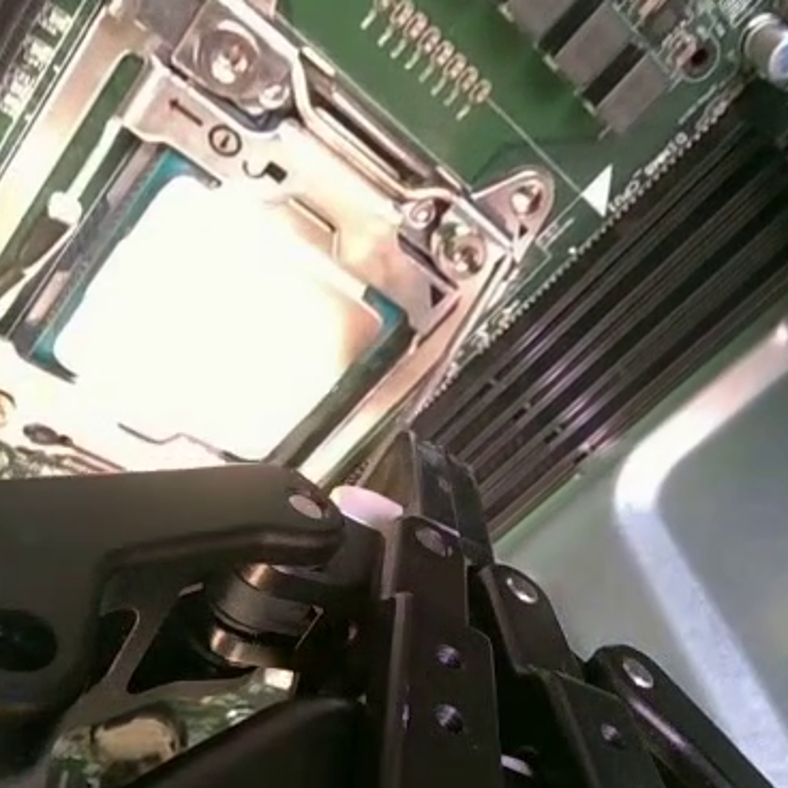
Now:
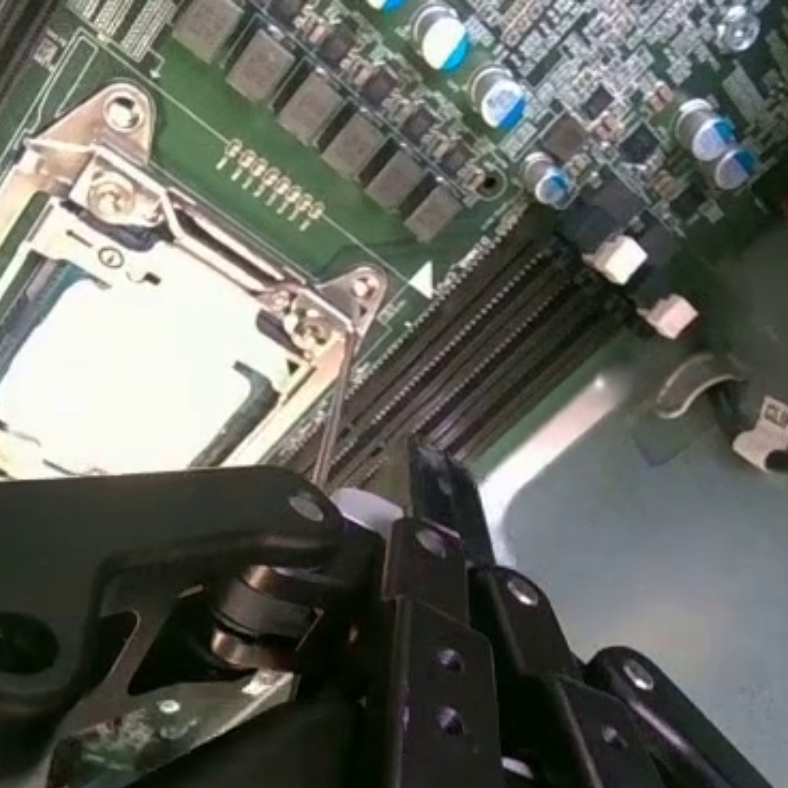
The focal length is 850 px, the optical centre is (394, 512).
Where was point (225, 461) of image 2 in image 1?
[338, 424]
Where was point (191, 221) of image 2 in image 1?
[325, 98]
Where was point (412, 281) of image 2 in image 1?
[585, 192]
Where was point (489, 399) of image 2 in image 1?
[658, 347]
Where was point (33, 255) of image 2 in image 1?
[122, 138]
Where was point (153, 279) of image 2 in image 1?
[276, 172]
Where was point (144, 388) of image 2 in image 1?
[250, 328]
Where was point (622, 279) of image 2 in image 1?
out of view
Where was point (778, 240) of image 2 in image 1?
out of view
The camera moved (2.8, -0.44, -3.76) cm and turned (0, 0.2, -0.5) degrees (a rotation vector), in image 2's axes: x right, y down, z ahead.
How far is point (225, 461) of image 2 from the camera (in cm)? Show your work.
Match in image 1: (338, 424)
Lens distortion: small
Corrected for the turn = (338, 424) rotated by (0, -0.2, 0.5) degrees = (336, 423)
Shift in x = 336 - 225 = 111 px
Pixels from centre = 336 - 394 = -58 px
Depth = (focal length · move right - pixels from centre · move ahead) / shift = (850 · 2.8 - (-58) · (-3.76)) / 111 = (2380 - 218.08) / 111 = 2161.92 / 111 = 19.5 cm
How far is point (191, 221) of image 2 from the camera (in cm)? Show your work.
Match in image 1: (325, 98)
Lens distortion: small
Corrected for the turn = (325, 98) rotated by (0, -0.2, 0.5) degrees = (326, 97)
Shift in x = 326 - 191 = 135 px
Pixels from centre = 326 - 394 = -68 px
Depth = (focal length · move right - pixels from centre · move ahead) / shift = (850 · 2.8 - (-68) · (-3.76)) / 135 = (2380 - 255.68) / 135 = 2124.32 / 135 = 15.7 cm
